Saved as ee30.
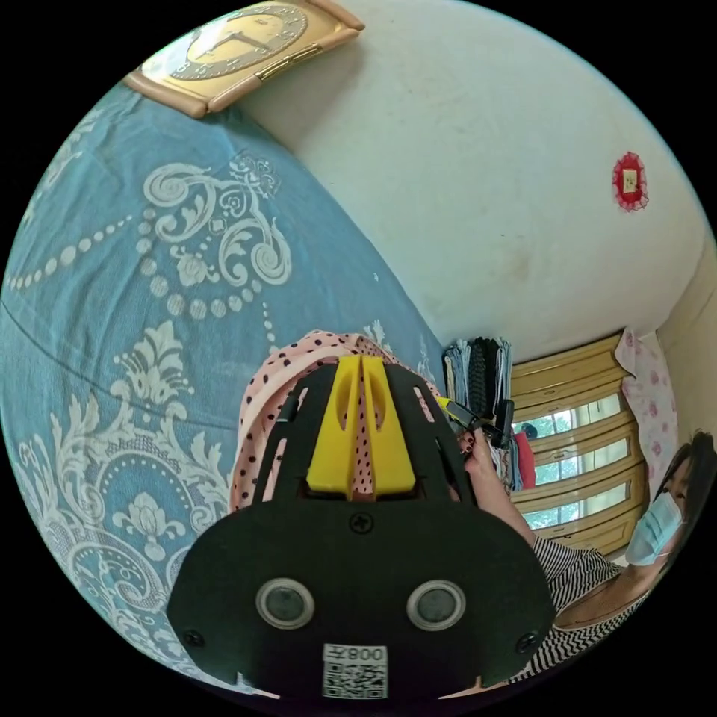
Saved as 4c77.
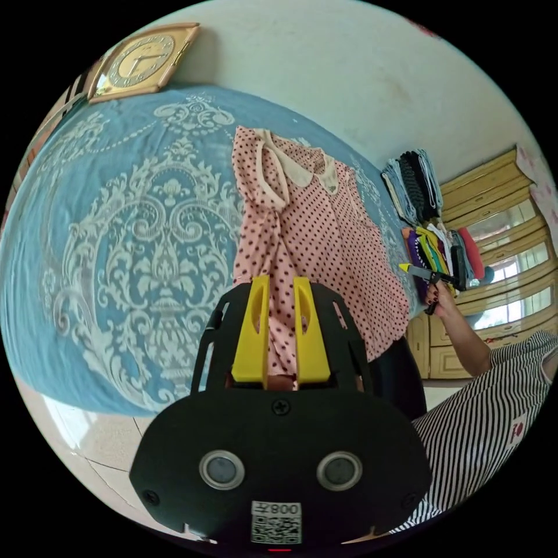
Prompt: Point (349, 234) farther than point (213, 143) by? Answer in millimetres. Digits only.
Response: 133

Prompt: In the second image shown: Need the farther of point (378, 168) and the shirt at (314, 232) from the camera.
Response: point (378, 168)

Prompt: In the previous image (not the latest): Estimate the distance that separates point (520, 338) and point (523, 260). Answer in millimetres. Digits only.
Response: 677

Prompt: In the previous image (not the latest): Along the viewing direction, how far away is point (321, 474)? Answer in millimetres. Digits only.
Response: 64

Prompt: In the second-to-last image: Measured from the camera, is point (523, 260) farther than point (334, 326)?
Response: Yep.

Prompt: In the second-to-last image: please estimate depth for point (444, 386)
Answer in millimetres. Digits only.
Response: 939

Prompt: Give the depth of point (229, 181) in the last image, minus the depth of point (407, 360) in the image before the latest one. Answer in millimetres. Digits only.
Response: -316

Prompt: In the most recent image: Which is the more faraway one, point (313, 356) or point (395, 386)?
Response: point (395, 386)

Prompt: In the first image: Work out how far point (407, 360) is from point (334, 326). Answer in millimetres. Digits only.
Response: 305

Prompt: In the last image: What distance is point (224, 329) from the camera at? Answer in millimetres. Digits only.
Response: 79

